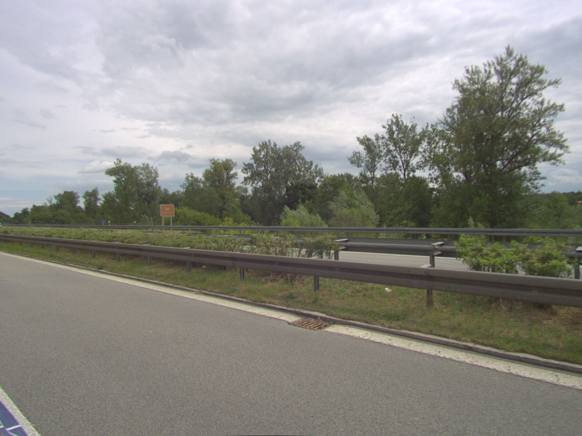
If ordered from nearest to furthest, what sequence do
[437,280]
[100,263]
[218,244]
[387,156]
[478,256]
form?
[437,280]
[478,256]
[218,244]
[100,263]
[387,156]

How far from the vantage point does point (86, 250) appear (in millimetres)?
14328

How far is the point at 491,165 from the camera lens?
1647 inches

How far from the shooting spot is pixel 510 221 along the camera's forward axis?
3810cm

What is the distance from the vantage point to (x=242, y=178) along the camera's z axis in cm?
7113

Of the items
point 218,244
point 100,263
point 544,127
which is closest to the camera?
point 218,244

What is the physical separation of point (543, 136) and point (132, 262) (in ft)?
131

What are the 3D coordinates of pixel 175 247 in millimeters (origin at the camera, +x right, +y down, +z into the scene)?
(-3121, 792, 9639)

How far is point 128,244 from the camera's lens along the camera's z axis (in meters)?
10.3

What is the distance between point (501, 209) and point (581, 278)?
137 ft

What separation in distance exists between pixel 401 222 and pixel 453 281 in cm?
5196

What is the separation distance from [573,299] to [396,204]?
58.9 meters

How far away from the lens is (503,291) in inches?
175

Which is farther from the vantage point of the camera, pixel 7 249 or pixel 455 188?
pixel 455 188

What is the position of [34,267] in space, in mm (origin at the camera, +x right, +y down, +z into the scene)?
(-8488, 1597, 11580)

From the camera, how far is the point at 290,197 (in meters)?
63.4

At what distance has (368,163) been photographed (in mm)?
65343

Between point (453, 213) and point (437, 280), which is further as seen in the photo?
point (453, 213)

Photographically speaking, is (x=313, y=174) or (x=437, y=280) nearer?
(x=437, y=280)

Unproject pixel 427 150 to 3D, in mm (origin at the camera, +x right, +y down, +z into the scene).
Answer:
(20730, -10017, 56410)

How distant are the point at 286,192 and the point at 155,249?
54.6 m

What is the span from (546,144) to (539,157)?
3.76 metres

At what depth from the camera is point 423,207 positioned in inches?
2068
